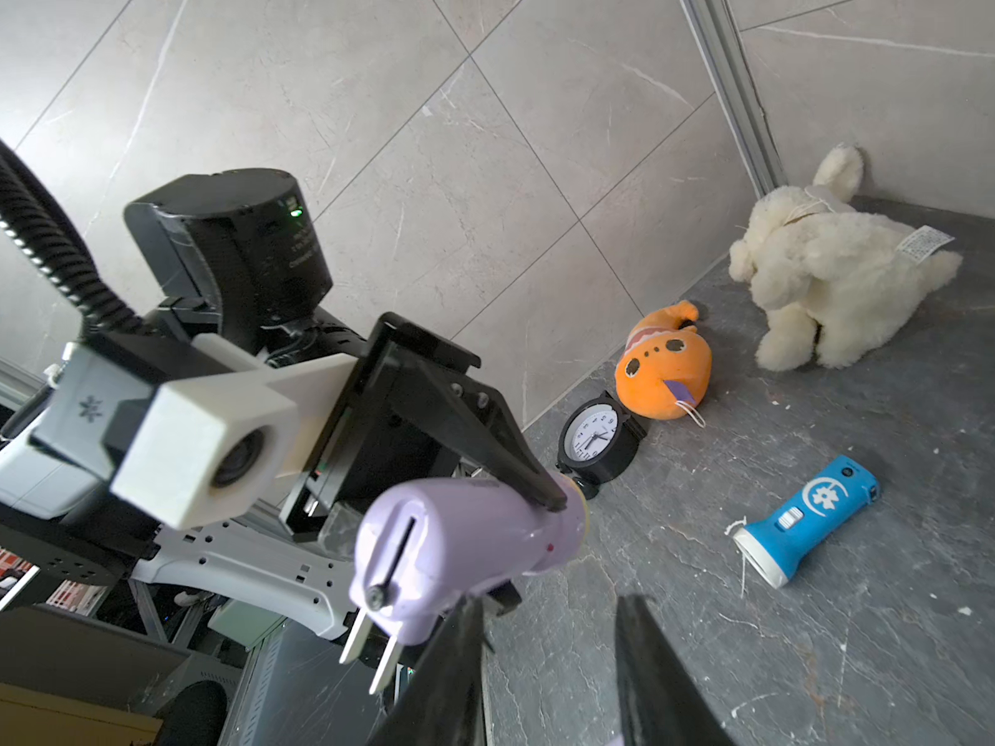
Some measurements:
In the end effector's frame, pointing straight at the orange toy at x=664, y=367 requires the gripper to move down.
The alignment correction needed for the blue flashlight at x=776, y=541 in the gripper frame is 0.18 metres right and 0.17 metres down.
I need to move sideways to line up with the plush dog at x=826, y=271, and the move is 0.25 metres right.
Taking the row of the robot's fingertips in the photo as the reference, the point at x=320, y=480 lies above it.
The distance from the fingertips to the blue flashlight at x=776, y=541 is 0.31 metres.
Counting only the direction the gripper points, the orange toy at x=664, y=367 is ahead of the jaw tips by 0.36 metres.
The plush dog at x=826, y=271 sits 0.39 metres from the camera.
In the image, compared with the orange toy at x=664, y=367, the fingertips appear lower.
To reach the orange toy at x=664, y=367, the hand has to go right.
